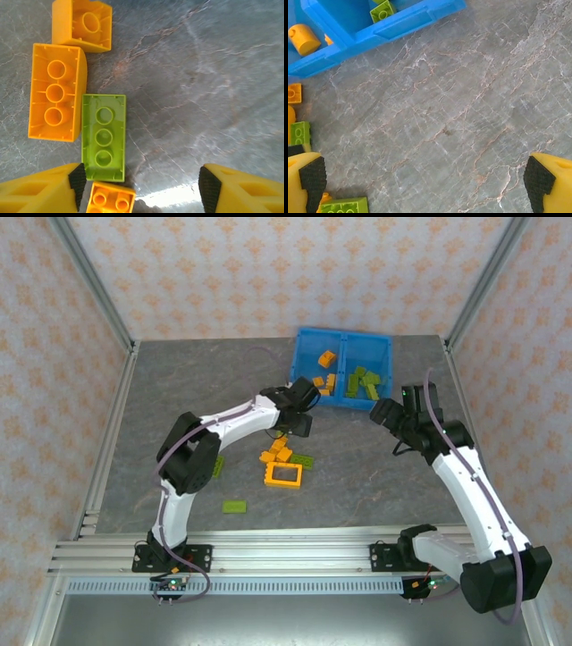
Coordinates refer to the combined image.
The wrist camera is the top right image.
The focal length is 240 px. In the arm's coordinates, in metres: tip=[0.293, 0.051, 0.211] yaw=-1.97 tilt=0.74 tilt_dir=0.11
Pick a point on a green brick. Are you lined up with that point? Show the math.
Green brick: at (343, 210)
Spot straight below the gripper: (494, 131)
Error right in the image ≈ -0.194 m
Error up in the image ≈ -0.104 m
Image right, in the arm's axes = (cos(yaw), sin(yaw)) = (cos(-1.97), sin(-1.97)) = (-0.389, -0.921)
Image up, in the arm's axes = (-sin(yaw), cos(yaw)) = (0.921, -0.389)
Move = error right * image right + error up * image up = -0.194 * (-0.389, -0.921) + (-0.104) * (0.921, -0.389) = (-0.020, 0.219) m
Target = tip + move = (0.293, 0.051) + (-0.020, 0.219) = (0.273, 0.270) m
Distance to move = sqrt((-0.020)^2 + 0.219^2) = 0.220 m
Lined up (within 0.02 m)? 0.220 >= 0.02, so no
